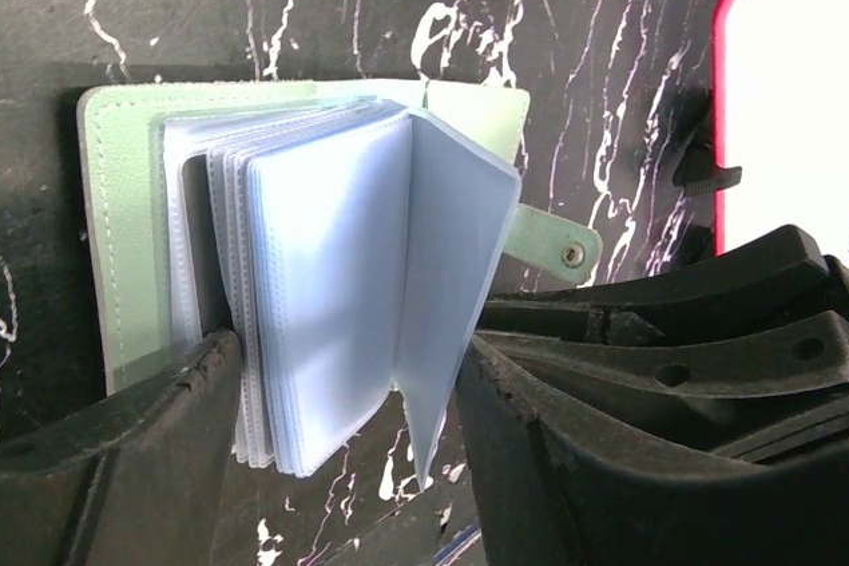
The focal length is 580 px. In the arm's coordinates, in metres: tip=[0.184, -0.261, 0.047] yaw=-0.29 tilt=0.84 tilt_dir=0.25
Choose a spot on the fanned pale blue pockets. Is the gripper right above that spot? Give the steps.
Fanned pale blue pockets: at (336, 270)
Where the gripper would land: (331, 335)
Error right in the picture ~ 0.003 m
Error up in the picture ~ 0.018 m
Picture right, in the arm's axes = (cos(yaw), sin(yaw)) = (cos(-0.29), sin(-0.29)) = (0.958, -0.286)
Picture up, in the arm's axes = (-sin(yaw), cos(yaw)) = (0.286, 0.958)
Move = error right * picture right + error up * picture up = 0.003 * (0.958, -0.286) + 0.018 * (0.286, 0.958) = (0.008, 0.016) m
Target = tip + move = (0.184, -0.261) + (0.008, 0.016) = (0.192, -0.245) m
Length of the move = sqrt(0.008**2 + 0.016**2) = 0.018 m
Lined up (within 0.02 m)? 0.018 < 0.02, so yes
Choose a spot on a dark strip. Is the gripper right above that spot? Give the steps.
Dark strip: at (191, 242)
Where the gripper would land: (331, 335)
Error right in the picture ~ -0.028 m
Error up in the picture ~ 0.030 m
Picture right, in the arm's axes = (cos(yaw), sin(yaw)) = (cos(-0.29), sin(-0.29)) = (0.958, -0.286)
Picture up, in the arm's axes = (-sin(yaw), cos(yaw)) = (0.286, 0.958)
Move = error right * picture right + error up * picture up = -0.028 * (0.958, -0.286) + 0.030 * (0.286, 0.958) = (-0.018, 0.037) m
Target = tip + move = (0.184, -0.261) + (-0.018, 0.037) = (0.166, -0.224) m
Length of the move = sqrt((-0.018)**2 + 0.037**2) = 0.041 m
Lined up (within 0.02 m)? 0.041 >= 0.02, so no
